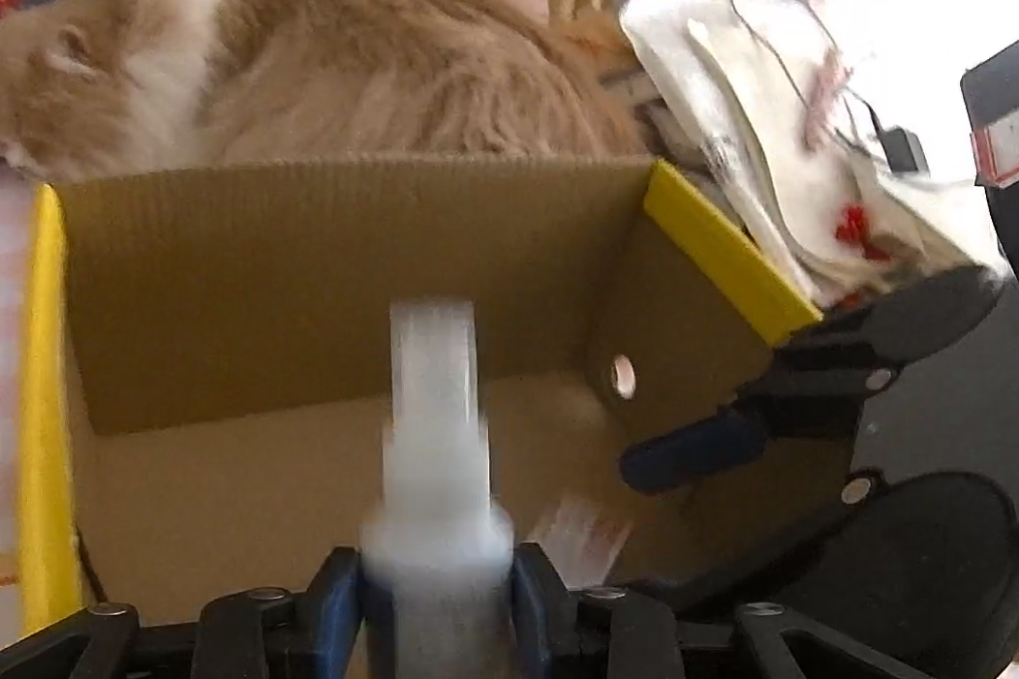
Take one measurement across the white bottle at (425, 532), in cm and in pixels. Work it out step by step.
Actual size ≈ 2.7 cm
Opposite edges: (362, 532), (511, 532)
Size in the image = 511 - 362 = 149 px
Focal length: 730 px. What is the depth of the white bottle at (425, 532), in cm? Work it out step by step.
Distance from the camera = focal length · actual size / size in the image = 730 · 2.7 / 149 = 13.2 cm
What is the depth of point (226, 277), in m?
0.24
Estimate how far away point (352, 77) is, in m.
0.33
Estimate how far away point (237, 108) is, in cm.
34.0
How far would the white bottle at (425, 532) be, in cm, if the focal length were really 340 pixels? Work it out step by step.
Distance from the camera = focal length · actual size / size in the image = 340 · 2.7 / 149 = 6.2 cm
